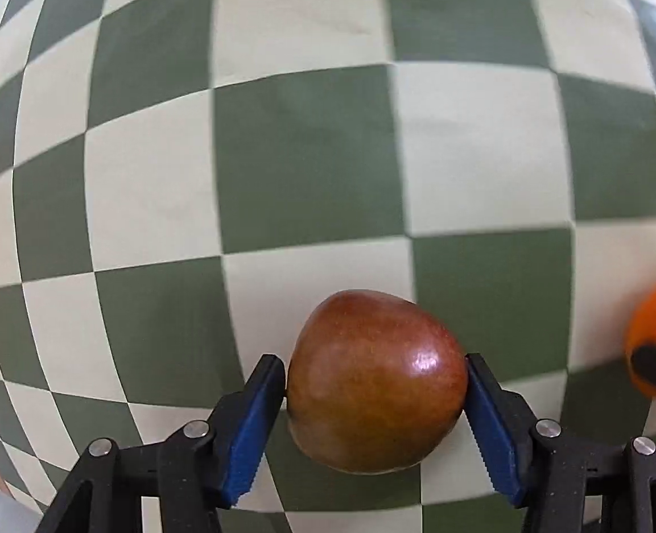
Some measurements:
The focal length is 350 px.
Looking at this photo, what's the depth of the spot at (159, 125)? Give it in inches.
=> The spot at (159, 125) sits about 5.3 inches away.
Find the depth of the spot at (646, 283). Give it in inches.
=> Its depth is about 4.8 inches.
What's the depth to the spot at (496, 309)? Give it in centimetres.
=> The depth is 13.3 centimetres.
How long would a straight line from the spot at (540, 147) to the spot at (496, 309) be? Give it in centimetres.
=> Roughly 7.3 centimetres.
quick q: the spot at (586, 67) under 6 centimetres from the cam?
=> No.
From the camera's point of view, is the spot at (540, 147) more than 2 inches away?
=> Yes.
